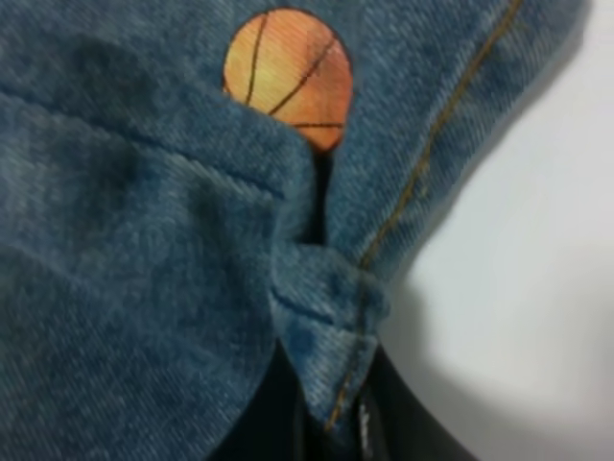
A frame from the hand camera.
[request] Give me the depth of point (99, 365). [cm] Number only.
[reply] 12.1
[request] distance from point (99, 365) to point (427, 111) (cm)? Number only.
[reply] 8.2
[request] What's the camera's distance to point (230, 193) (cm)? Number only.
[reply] 11.6
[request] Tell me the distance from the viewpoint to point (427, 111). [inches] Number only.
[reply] 3.9
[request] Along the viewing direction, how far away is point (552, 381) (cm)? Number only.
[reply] 11.7
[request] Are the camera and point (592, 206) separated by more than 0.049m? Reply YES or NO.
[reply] YES.
